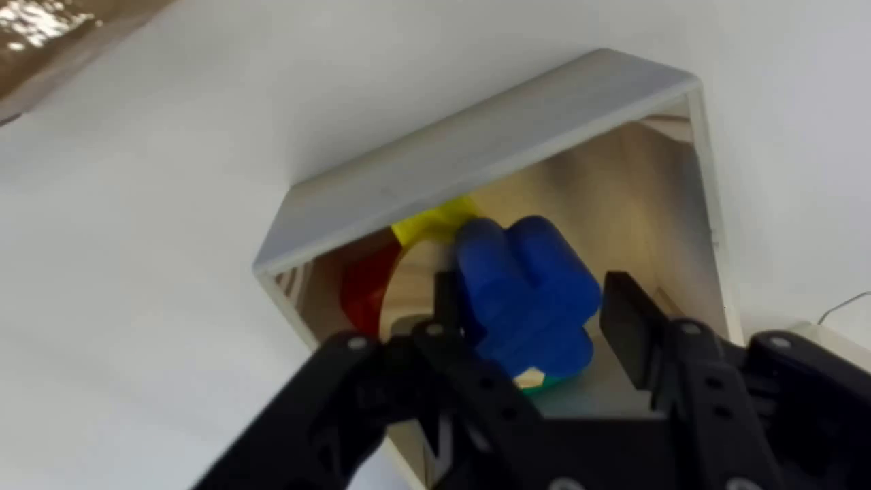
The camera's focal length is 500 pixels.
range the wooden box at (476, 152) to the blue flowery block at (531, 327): 5.3cm.
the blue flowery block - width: 3.8cm.
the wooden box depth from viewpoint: 14.7cm.
